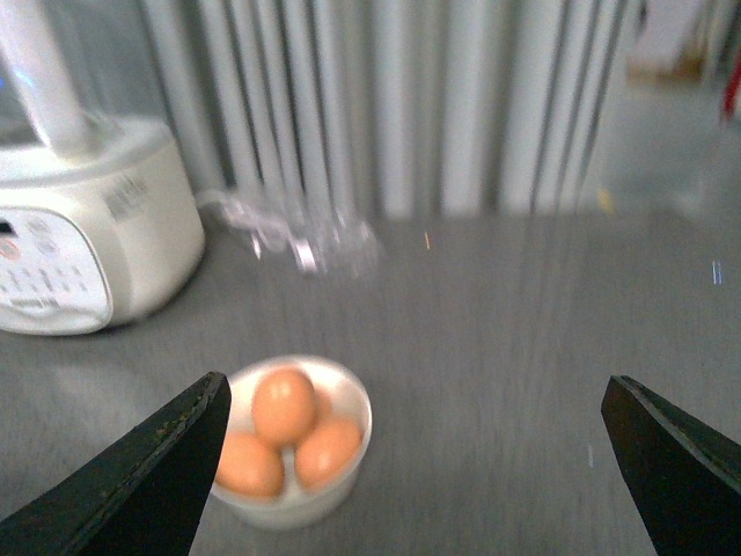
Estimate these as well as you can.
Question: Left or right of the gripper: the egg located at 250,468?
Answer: Left.

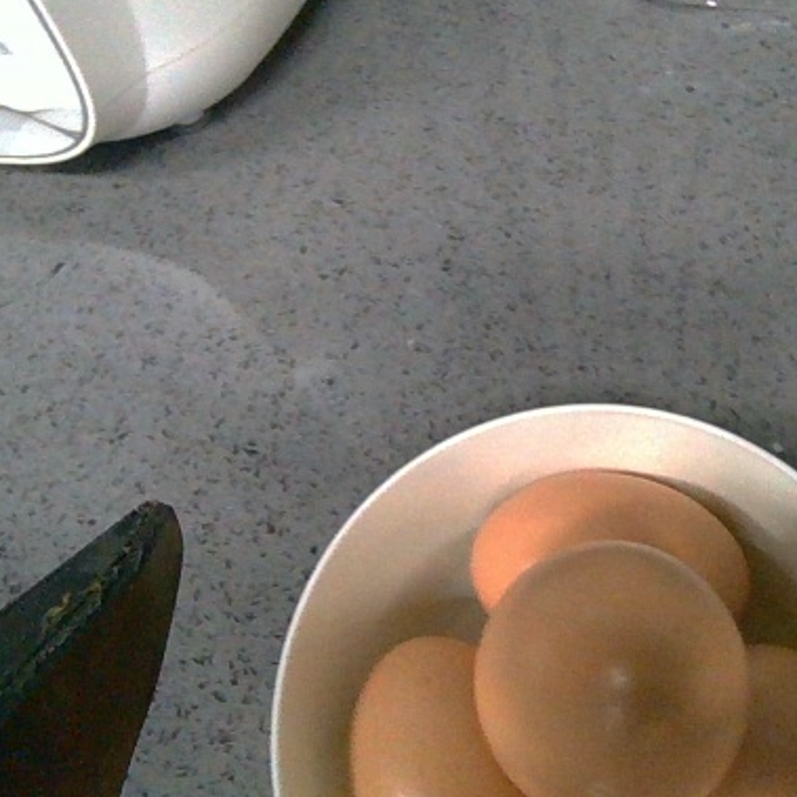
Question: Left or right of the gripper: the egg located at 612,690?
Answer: Right.

